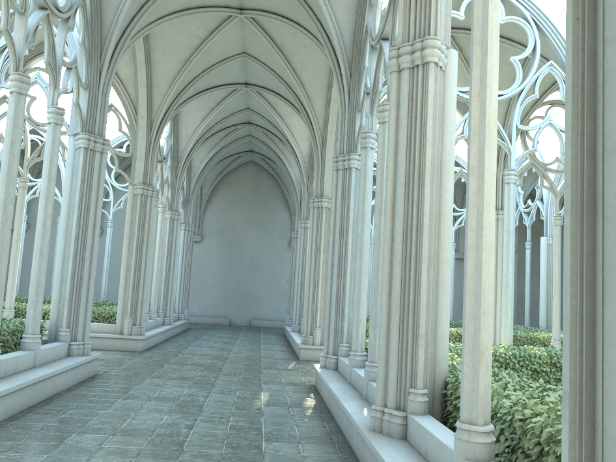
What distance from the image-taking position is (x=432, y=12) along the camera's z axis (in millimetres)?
5592

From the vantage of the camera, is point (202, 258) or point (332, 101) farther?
point (202, 258)

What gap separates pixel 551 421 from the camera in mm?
3588

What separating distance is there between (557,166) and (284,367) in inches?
497

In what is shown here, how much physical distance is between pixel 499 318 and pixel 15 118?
1194 cm

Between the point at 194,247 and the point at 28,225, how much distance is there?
299 inches

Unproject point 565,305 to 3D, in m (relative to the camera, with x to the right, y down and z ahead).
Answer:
(0.94, 0.27, 2.12)

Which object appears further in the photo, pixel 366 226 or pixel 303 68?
pixel 303 68

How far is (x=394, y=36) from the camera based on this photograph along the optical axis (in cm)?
747

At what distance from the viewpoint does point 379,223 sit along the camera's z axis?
725cm

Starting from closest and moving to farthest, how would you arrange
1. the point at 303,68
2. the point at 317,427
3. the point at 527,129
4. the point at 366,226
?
the point at 317,427, the point at 366,226, the point at 527,129, the point at 303,68

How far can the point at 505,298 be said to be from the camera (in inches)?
406

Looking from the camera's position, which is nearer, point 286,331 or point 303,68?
point 303,68

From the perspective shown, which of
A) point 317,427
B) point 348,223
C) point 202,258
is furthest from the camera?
point 202,258

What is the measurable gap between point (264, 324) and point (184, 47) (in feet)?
51.6

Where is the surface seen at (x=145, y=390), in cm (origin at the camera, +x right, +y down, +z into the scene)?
(-245, 241, 870)

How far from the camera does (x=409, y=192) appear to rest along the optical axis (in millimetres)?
5447

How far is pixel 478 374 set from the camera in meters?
3.76

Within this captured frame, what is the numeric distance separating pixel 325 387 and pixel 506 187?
4.96 m

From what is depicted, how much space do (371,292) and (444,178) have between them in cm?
212

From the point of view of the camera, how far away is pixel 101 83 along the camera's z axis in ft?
32.8

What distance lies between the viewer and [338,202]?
399 inches

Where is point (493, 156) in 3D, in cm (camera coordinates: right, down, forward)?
(128, -51, 398)
